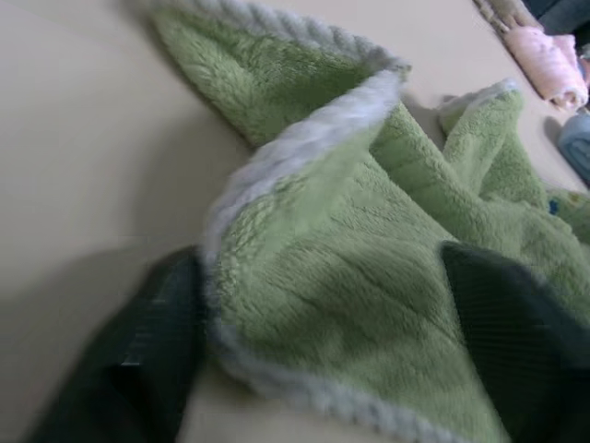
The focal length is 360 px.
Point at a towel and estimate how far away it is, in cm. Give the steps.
Pixel: (546, 57)
Opposite edges: (530, 27), (581, 105)
Apparent size = √((581 - 530)² + (105 - 27)²) = 93 px
Actual size ≈ 14.7 cm
Distance from the camera = focal length × actual size / apparent size = 360 × 14.7 / 93 = 56.9 cm
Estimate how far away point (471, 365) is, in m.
0.09
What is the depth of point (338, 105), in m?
0.09
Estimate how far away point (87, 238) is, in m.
0.08
